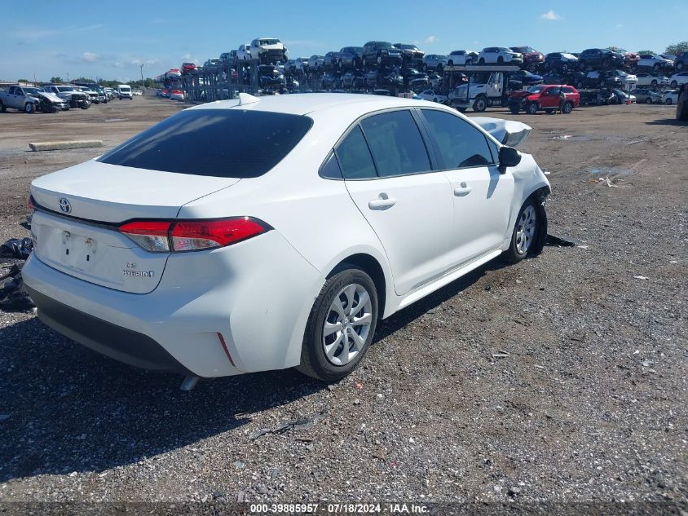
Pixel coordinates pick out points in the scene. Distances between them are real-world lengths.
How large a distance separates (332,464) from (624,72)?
51.7 metres

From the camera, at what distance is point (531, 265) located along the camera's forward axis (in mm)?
5982

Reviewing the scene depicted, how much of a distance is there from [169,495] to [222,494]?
0.79 ft

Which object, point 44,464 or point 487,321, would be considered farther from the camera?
point 487,321

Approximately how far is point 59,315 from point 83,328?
0.25 metres

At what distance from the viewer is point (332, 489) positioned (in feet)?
8.87

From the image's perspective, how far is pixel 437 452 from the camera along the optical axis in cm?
297

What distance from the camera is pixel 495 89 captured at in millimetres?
37757

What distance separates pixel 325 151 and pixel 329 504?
2007 mm

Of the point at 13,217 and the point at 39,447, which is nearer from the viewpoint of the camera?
the point at 39,447

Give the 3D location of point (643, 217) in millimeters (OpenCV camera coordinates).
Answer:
(4288, -584, 8175)

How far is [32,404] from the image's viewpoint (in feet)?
10.9

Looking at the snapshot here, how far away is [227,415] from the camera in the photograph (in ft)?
10.8

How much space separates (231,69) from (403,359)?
54364mm

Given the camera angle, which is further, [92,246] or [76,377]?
[76,377]

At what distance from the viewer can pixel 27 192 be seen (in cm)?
934

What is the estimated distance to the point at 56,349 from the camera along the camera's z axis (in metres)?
3.98

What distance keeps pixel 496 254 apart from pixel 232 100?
2.70 meters

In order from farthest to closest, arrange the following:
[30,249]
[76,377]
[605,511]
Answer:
[30,249] → [76,377] → [605,511]

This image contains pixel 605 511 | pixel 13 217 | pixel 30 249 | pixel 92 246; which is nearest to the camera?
pixel 605 511

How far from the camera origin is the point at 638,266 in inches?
235

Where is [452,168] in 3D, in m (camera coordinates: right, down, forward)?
(0.87, -0.72, 4.56)

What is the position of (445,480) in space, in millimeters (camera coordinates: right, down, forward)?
(491, 1076, 2760)
